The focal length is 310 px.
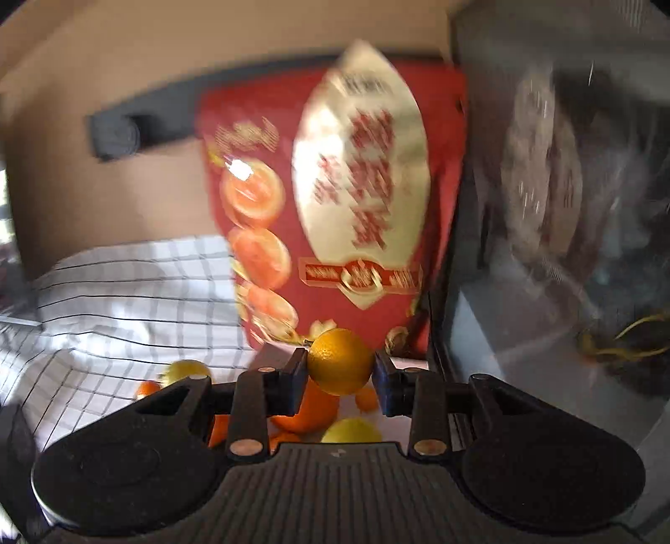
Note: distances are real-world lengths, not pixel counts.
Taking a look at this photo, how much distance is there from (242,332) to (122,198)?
0.940 feet

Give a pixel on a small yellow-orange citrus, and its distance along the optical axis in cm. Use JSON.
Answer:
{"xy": [340, 360], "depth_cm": 12.3}

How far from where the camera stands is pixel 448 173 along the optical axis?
0.255 m

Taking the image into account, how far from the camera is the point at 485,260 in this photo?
34.6 cm

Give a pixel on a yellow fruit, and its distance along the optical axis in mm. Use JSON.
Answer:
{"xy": [350, 431], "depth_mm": 263}

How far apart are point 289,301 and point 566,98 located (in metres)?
0.310

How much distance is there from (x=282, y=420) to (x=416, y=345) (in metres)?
0.171

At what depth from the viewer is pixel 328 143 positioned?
25.5cm

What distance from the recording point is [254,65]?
290 mm

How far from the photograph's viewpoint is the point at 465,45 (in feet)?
0.686

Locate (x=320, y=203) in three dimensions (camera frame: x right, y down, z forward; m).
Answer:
(-0.016, -0.072, 0.278)

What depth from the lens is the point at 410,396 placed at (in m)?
0.093

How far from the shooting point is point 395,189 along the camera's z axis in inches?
10.31

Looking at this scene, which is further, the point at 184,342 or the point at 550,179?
the point at 184,342

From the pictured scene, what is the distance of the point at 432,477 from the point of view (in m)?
0.048

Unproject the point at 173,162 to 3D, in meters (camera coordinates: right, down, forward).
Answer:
(-0.226, -0.165, 0.366)

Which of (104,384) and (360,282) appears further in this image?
(104,384)

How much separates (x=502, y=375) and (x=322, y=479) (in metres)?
0.227

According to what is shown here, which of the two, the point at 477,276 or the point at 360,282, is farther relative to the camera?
the point at 477,276
